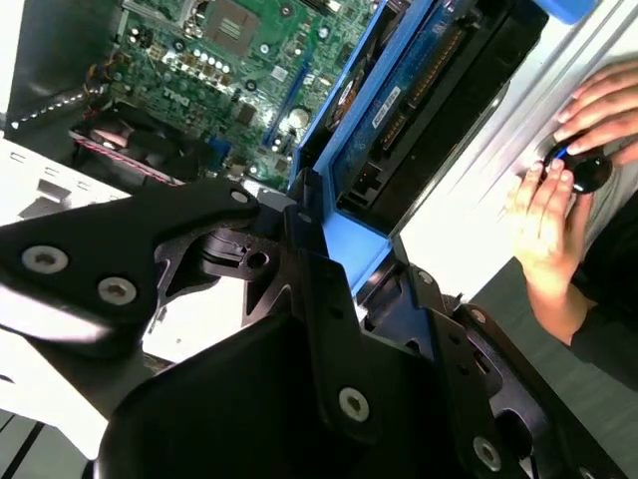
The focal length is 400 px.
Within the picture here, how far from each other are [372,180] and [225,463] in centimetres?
10.1

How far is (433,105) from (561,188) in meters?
0.362

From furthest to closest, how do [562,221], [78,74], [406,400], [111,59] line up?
[562,221] > [111,59] > [78,74] > [406,400]

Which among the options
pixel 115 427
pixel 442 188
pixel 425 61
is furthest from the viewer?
pixel 442 188

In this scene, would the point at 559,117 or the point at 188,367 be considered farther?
the point at 559,117

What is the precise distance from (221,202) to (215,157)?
305 mm

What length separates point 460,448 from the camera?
0.067m

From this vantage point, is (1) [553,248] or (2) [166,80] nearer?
(2) [166,80]

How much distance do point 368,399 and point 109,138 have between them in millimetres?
305

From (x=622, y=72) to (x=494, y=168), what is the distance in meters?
0.145

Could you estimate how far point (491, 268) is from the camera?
531mm

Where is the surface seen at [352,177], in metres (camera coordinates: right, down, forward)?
(0.012, -0.021, 0.139)

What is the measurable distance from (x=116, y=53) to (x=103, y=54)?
1.2 centimetres

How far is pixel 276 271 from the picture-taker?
0.373 ft

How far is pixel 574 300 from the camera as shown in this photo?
0.554 meters

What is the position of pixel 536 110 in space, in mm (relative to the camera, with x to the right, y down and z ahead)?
(238, -139, 425)

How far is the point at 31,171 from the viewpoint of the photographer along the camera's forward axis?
269mm

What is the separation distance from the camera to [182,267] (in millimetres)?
103

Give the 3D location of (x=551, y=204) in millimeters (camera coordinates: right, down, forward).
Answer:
(251, -36, 420)

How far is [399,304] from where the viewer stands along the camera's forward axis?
0.396 ft

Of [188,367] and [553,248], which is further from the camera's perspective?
[553,248]

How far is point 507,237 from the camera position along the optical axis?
493mm

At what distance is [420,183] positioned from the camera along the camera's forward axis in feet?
0.441
